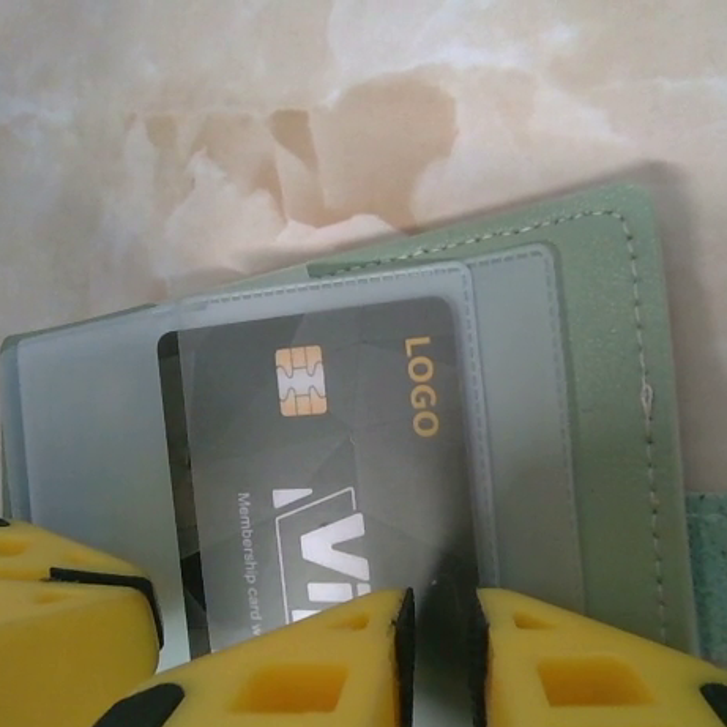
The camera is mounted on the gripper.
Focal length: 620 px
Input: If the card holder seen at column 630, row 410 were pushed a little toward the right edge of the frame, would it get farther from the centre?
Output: yes
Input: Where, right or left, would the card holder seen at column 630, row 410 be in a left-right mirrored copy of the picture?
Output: left
